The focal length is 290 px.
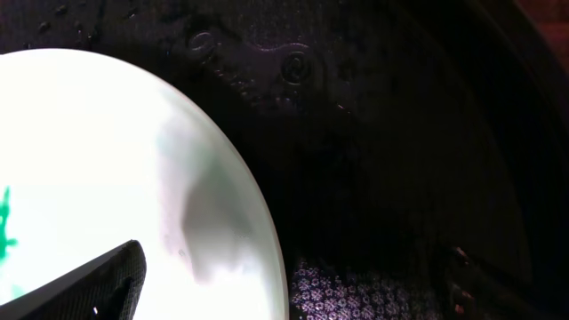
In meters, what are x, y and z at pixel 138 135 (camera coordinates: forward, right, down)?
(0.112, -0.056, -0.009)

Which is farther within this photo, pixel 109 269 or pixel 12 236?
pixel 12 236

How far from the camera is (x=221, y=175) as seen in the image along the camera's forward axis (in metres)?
0.106

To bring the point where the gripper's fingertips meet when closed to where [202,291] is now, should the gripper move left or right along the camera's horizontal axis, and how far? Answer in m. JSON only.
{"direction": "left", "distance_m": 0.031}

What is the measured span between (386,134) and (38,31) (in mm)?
154

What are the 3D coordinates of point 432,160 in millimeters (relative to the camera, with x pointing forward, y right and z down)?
(105, 55, 1)

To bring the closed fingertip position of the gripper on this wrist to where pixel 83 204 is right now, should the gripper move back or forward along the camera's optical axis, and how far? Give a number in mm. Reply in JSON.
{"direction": "forward", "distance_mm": 26}

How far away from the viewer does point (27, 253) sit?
0.406 ft

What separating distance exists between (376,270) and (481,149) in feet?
0.191

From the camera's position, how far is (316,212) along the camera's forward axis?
0.110m

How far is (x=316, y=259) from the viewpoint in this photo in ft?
0.364

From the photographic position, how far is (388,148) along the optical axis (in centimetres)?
10.7

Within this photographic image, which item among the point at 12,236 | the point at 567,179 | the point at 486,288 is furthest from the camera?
the point at 12,236

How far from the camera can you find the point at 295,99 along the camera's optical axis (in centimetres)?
11.0

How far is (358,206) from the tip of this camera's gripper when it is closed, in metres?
0.036

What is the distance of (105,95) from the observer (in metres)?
0.109

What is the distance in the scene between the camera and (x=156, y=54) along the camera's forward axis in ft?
0.383

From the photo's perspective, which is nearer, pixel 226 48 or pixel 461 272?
pixel 461 272

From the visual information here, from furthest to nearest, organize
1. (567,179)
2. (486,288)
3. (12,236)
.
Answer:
1. (12,236)
2. (567,179)
3. (486,288)

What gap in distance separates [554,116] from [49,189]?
19.8 centimetres

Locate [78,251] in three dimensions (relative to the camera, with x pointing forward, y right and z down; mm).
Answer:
(122, -87, 39)

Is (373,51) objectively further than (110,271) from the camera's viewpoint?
Yes

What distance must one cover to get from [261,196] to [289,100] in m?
0.038

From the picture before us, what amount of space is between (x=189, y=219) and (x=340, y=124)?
0.227 feet

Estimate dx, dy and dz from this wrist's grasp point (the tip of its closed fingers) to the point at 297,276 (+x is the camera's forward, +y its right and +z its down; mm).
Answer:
(18, 6, 11)

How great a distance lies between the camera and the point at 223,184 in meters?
0.107
